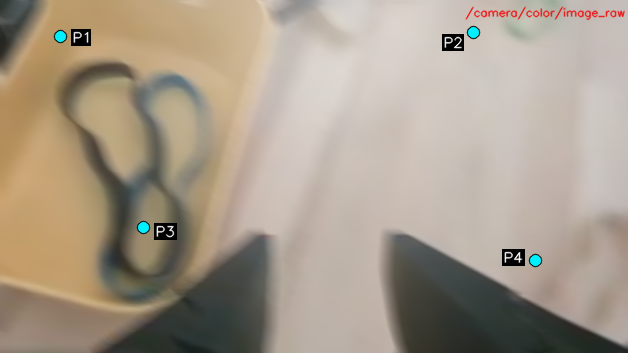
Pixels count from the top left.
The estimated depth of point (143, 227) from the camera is 29.5 cm.
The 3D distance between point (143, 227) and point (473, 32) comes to 32.0 cm.
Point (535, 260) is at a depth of 35.8 cm.
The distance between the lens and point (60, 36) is 29.9 cm.
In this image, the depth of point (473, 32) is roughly 43.6 cm.
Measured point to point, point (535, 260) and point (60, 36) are 35.1 cm apart.
